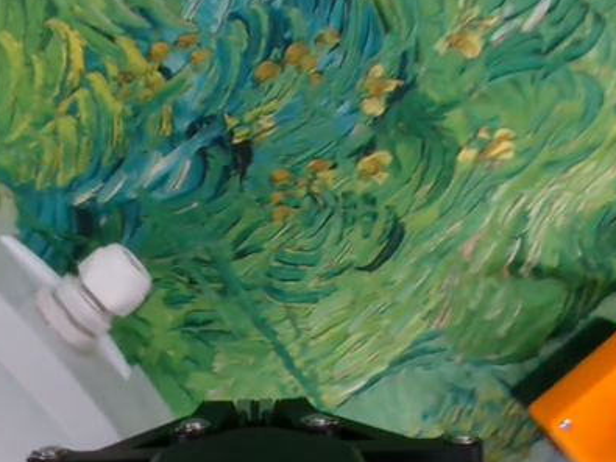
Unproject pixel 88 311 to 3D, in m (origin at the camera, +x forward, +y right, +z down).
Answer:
(0.268, -0.085, 0.031)

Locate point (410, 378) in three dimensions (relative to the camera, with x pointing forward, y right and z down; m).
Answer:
(0.453, 0.065, 0.094)

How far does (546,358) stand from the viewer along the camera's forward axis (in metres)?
0.46

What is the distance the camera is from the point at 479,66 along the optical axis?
443 millimetres

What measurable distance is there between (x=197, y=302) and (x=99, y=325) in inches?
6.57

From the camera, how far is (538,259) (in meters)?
0.45

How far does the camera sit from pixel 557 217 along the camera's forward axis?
456mm

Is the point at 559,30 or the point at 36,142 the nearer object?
the point at 36,142

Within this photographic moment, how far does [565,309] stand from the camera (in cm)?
46.1

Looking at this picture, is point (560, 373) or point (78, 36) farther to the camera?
point (560, 373)

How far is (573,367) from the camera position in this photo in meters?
0.47

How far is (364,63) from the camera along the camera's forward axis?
1.428 ft

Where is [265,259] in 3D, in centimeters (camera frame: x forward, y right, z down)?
(43.9, -2.6, 1.8)

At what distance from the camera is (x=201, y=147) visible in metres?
0.43

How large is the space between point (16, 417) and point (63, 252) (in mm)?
128

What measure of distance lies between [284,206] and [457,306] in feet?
0.42

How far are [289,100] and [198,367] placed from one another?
0.17 meters

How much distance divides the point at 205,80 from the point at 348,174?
0.346 ft

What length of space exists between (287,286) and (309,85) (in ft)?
0.41

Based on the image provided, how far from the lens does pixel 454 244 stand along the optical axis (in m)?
0.45

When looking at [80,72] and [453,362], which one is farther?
[453,362]
